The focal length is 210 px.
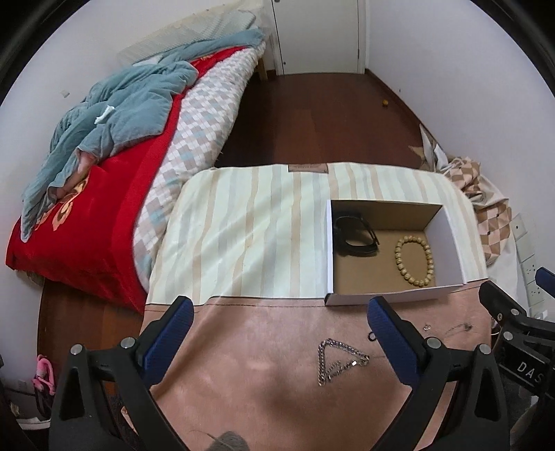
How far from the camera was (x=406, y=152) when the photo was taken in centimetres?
101.5

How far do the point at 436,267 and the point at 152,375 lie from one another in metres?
0.35

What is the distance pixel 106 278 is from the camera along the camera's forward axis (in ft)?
1.18

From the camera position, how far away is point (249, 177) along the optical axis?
1.296 feet

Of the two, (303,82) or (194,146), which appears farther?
(303,82)

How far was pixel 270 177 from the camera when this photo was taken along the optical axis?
385 millimetres

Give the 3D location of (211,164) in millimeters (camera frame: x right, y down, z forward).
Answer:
(-172, -180, 501)

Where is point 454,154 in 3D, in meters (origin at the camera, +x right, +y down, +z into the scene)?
(0.950, -0.439, 0.799)

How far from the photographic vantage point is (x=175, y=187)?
39.9 centimetres

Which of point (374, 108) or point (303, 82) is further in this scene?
point (303, 82)

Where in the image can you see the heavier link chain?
(338, 360)

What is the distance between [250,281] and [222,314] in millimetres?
59

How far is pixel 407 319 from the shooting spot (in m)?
0.24

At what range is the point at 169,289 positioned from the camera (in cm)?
29.6

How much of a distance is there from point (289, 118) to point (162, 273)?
129.4 cm

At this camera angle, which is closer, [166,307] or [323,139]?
[166,307]

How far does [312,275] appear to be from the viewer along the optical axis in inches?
11.42

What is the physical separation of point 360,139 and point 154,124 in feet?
3.50
